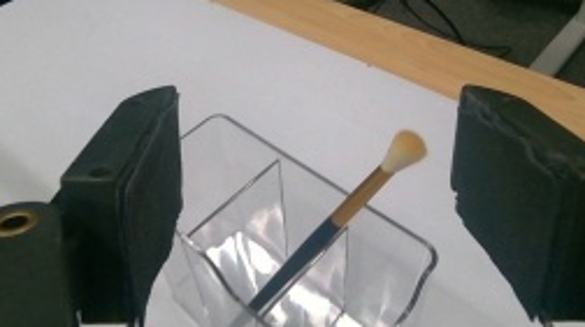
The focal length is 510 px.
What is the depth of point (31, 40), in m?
0.514
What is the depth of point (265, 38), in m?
0.486
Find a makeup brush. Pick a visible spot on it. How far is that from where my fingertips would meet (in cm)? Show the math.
Where the fingertips would meet: at (312, 129), depth ≈ 11.2 cm
Makeup brush: at (409, 149), depth ≈ 18.4 cm
Ahead = object depth − fingertip depth = 18.4 − 11.2 = 7.2 cm
Right of the fingertips ≈ 4.1 cm
Down from the fingertips ≈ 1.3 cm
Distance = √(ahead² + right² + down²) = √(7.2² + 4.1² + 1.3²) = 8.4 cm
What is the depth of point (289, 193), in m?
0.246
